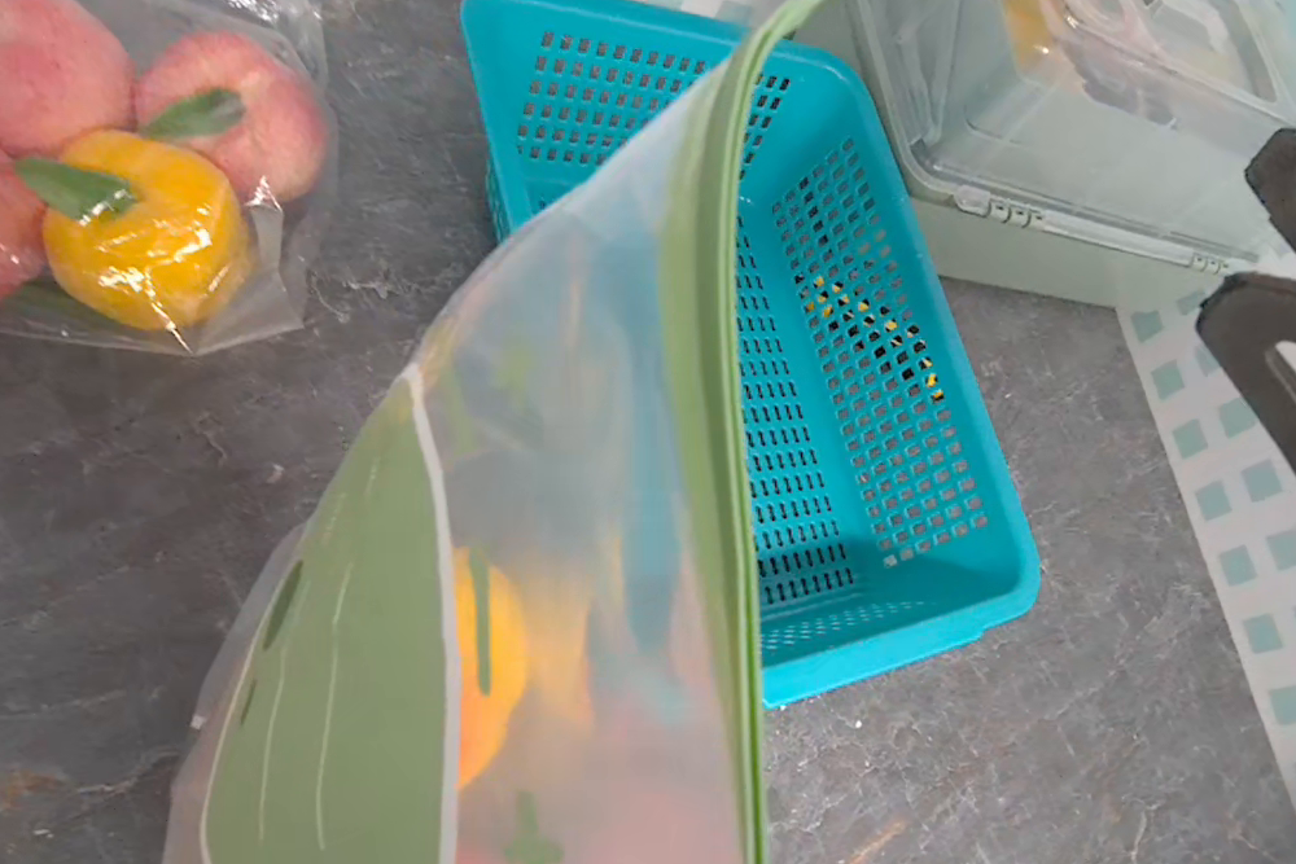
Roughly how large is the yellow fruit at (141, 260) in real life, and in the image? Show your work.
Physical span ≈ 7.1 cm
Edges: (125, 323), (173, 146)
Apparent span = sqrt((173 - 125)^2 + (323 - 146)^2) = 183 px
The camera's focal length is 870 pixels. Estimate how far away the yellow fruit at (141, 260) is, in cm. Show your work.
Distance = focal length * physical span / apparent span = 870 * 7.1 / 183 = 33.8 cm
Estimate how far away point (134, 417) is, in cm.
37.5
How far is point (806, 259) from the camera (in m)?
0.599
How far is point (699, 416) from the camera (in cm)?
9.4
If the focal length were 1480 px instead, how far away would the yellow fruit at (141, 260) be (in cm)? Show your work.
Distance = focal length * physical span / apparent span = 1480 * 7.1 / 183 = 57.4 cm
